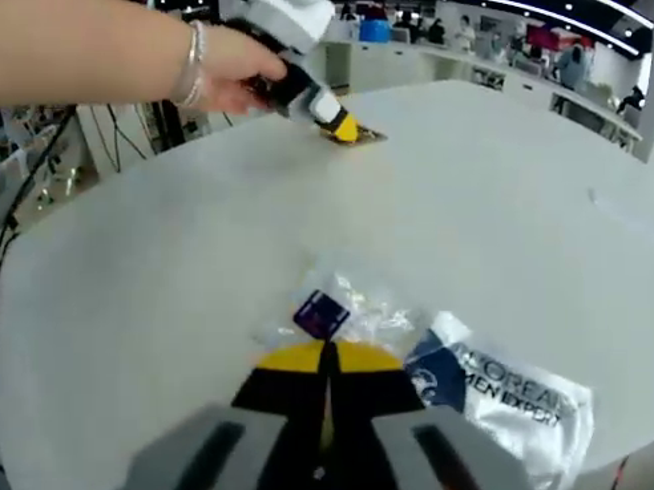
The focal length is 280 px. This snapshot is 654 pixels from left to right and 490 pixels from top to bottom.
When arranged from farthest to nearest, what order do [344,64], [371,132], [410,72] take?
[344,64] → [410,72] → [371,132]

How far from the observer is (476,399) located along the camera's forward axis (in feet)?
0.33

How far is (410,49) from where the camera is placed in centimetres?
189.3

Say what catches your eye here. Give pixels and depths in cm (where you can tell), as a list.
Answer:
- printed white sachet [509, 405]: 9.4 cm
- clear sachet [343, 306]

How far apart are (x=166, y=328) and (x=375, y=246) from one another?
0.446ft

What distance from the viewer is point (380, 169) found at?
0.820 ft

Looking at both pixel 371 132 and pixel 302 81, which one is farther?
pixel 371 132

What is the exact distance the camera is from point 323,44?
2.81 meters

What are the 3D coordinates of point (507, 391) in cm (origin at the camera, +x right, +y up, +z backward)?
(8.6, -7.3, -10.0)

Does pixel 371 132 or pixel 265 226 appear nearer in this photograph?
pixel 265 226

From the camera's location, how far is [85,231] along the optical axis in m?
0.19

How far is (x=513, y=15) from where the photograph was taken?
2.53 m

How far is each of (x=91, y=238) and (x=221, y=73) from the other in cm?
18.1

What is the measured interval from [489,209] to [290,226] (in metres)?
0.16

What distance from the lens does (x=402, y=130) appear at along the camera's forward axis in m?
0.33

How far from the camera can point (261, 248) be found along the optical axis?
0.18 meters

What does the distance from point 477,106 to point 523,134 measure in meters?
0.14

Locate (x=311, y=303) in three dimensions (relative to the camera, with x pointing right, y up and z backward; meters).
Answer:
(-0.008, -0.031, -0.146)
